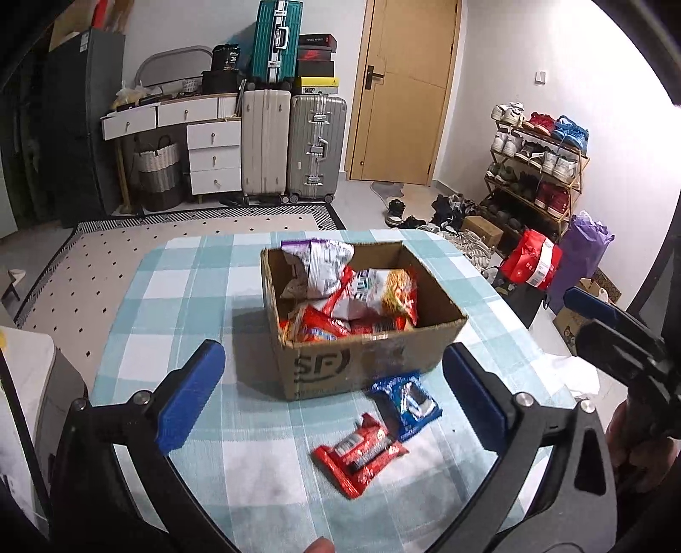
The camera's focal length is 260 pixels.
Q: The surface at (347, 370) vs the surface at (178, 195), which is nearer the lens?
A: the surface at (347, 370)
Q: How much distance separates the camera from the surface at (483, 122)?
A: 2.25 m
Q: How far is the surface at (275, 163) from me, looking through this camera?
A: 1.89 m
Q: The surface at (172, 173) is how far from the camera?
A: 1.72 m
